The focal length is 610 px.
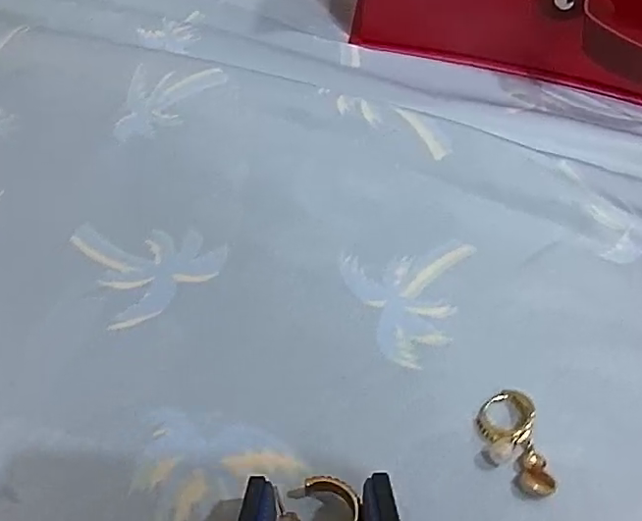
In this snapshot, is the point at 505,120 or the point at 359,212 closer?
the point at 359,212

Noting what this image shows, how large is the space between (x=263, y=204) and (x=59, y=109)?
0.362 ft

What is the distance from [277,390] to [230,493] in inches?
1.19

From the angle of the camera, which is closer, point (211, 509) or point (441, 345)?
point (211, 509)

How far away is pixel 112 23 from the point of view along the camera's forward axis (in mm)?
298

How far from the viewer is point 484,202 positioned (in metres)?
0.203

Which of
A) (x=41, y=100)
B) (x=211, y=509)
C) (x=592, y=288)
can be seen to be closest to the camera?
(x=211, y=509)

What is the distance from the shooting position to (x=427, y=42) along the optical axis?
0.953 ft

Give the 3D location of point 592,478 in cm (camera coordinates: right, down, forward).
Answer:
(6.9, 5.3, 13.5)

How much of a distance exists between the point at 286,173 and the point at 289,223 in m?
0.024

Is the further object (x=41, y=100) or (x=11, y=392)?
(x=41, y=100)

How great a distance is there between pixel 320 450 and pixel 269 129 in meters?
0.130

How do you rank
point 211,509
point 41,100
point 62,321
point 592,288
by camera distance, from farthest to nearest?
point 41,100 > point 592,288 > point 62,321 > point 211,509

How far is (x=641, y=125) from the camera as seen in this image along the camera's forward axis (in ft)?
0.873

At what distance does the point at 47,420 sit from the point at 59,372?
15 millimetres

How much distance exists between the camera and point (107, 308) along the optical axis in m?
0.164

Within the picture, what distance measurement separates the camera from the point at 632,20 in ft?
0.826

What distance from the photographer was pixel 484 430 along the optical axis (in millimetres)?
143

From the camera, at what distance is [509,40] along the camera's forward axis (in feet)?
0.916

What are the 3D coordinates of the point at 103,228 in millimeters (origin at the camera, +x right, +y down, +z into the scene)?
(-70, -12, 187)

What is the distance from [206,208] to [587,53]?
18.7 centimetres

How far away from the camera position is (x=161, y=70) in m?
0.254

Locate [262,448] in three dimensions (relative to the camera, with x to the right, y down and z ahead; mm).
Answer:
(-14, 44, 136)
